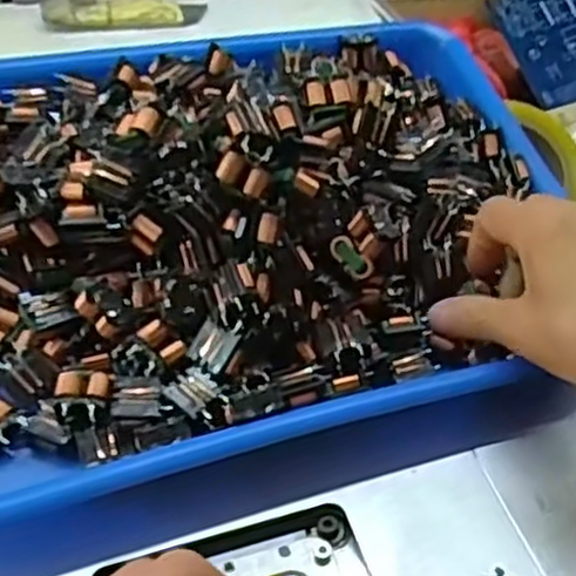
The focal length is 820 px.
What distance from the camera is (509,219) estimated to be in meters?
0.33

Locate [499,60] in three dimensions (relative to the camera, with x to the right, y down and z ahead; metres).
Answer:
(0.181, -0.191, 0.712)

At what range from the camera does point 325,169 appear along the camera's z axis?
362 millimetres

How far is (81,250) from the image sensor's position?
0.36 meters

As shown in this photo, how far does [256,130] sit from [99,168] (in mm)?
65

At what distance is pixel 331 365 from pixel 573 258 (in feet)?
0.34

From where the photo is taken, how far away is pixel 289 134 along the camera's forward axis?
0.37 m

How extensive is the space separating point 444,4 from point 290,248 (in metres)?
0.46

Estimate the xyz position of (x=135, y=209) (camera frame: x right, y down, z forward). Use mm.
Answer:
(-60, -30, 356)

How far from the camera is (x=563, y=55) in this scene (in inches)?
28.59

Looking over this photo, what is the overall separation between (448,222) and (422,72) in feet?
0.46

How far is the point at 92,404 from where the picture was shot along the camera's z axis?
1.071ft

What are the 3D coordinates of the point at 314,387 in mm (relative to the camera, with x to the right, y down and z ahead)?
(11, 40, 327)

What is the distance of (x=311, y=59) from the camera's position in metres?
0.45

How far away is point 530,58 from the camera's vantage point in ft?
2.37

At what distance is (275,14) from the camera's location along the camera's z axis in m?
0.56
